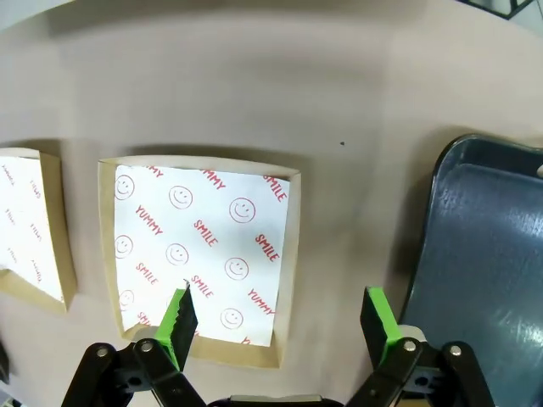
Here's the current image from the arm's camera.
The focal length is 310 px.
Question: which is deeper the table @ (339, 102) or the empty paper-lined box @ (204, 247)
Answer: The empty paper-lined box

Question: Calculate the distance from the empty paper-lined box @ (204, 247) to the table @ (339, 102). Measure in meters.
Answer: 0.136 m

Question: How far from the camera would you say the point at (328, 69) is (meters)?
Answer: 0.180 m

